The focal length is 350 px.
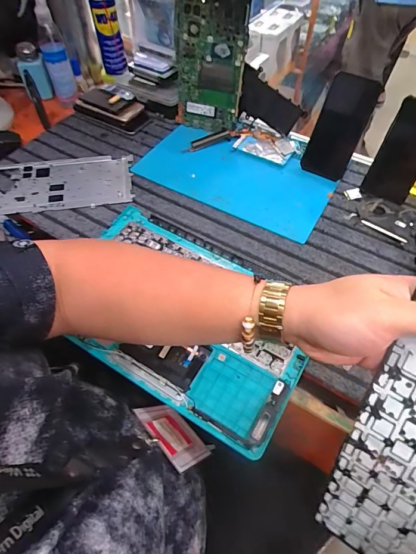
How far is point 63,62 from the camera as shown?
2.480 ft

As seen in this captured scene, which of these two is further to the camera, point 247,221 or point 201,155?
point 201,155

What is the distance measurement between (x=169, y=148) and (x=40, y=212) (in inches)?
10.83

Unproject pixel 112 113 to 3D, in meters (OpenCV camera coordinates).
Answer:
(-0.206, -0.352, 0.758)

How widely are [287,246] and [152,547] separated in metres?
0.419

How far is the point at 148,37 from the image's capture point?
2.459 ft

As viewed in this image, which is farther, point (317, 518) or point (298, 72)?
point (298, 72)

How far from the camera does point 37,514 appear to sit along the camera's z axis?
24.9 centimetres

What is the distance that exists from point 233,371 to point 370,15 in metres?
1.459

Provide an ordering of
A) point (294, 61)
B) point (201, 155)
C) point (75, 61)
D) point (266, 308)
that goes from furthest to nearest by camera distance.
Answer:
1. point (294, 61)
2. point (75, 61)
3. point (201, 155)
4. point (266, 308)

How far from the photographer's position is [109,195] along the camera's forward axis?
63.2 cm

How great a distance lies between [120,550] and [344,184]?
0.617 metres

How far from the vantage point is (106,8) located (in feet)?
2.434

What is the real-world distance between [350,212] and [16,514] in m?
0.586

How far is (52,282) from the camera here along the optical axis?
33.6cm

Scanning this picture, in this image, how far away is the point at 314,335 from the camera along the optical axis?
273 millimetres

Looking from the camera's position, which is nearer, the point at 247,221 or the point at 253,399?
the point at 253,399

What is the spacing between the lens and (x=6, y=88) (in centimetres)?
89.6

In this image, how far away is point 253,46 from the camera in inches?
40.92

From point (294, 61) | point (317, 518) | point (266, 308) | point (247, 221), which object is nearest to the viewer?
point (266, 308)

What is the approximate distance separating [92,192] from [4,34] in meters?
0.521

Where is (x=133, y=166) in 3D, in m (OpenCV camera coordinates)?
(-0.143, -0.212, 0.673)

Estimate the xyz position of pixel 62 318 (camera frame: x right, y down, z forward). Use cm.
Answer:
(-14.7, 4.3, 35.6)
